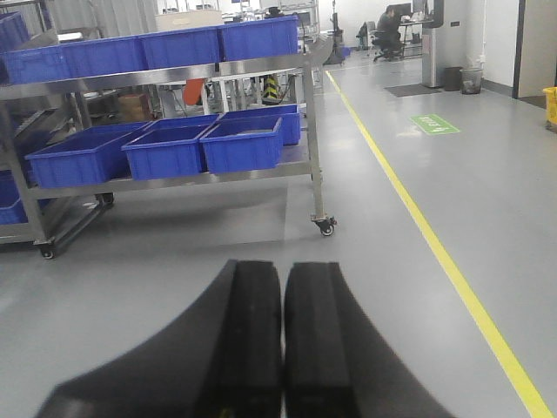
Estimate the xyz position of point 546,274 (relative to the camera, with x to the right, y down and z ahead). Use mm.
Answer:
(1049, 317, 1603)

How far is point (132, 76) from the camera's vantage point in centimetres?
187.6

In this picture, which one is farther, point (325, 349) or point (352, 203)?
point (352, 203)

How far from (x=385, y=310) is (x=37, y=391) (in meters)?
1.183

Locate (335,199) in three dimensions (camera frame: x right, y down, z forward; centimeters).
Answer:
(40.6, 5.9, 250.4)

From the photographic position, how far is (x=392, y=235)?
202.8cm

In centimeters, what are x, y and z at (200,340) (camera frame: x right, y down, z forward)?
(-1.2, 2.7, 7.7)

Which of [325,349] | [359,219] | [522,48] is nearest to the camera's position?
[325,349]

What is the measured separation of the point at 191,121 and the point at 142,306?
3.921ft

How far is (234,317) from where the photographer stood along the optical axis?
0.089m

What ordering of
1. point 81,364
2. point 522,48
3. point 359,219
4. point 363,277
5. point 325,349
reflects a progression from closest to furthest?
1. point 325,349
2. point 81,364
3. point 363,277
4. point 359,219
5. point 522,48

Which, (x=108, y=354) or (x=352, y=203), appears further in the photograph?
(x=352, y=203)

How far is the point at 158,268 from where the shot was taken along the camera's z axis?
2008 mm

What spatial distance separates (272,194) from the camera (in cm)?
269.4

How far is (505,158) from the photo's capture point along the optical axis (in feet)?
9.092

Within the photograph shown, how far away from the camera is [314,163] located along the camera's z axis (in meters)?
1.949

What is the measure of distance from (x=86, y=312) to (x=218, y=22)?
137.8 cm

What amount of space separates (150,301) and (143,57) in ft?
3.509

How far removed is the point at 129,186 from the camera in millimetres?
2021

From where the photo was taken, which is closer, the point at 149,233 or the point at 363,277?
the point at 363,277

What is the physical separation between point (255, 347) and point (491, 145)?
338.1cm

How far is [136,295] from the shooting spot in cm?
182.2

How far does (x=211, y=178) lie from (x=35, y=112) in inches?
58.68
